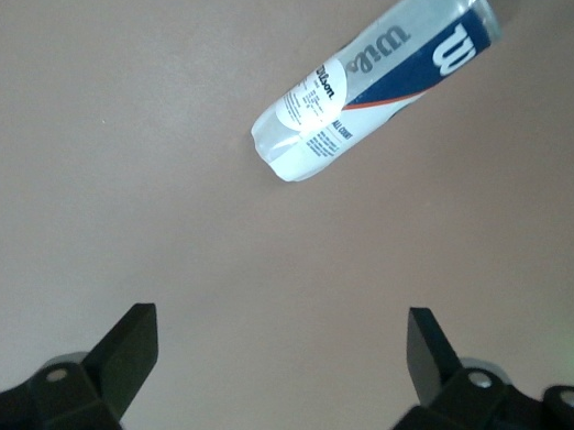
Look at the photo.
- Vertically, in the gripper's view, how far is the can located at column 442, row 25 from the jaws' center line, in centimeters? A rough figure will do. Use signs: + is up.
= +16
- In image terms, is the can left of the end effector?
= no
- Still short of the can after the jaws advance 9.4 cm straight ahead?
= yes
